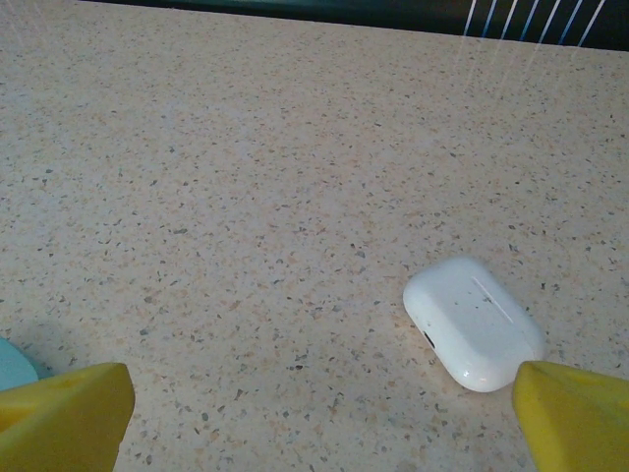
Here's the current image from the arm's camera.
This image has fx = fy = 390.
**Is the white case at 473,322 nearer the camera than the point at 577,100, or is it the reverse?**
The white case at 473,322 is closer to the camera.

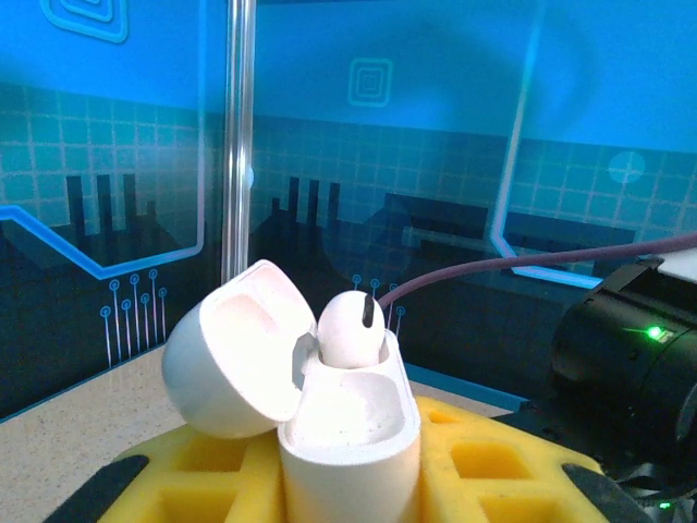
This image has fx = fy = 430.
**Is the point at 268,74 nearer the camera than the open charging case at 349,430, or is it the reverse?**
The open charging case at 349,430 is closer to the camera.

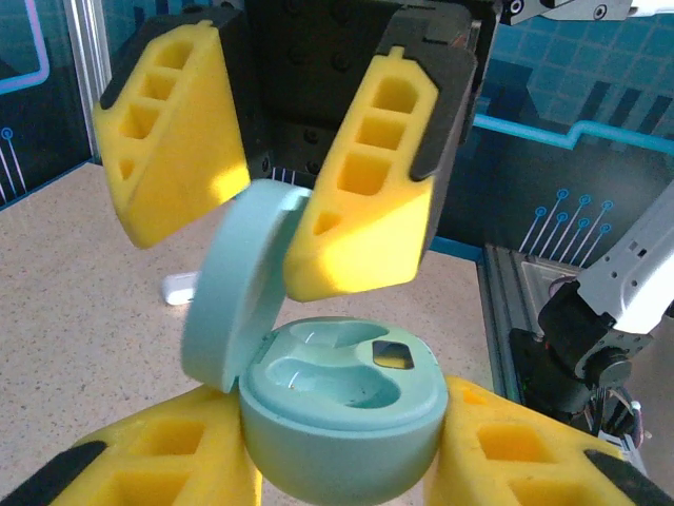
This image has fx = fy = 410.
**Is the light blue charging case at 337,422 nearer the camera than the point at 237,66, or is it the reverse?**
The light blue charging case at 337,422 is closer to the camera.

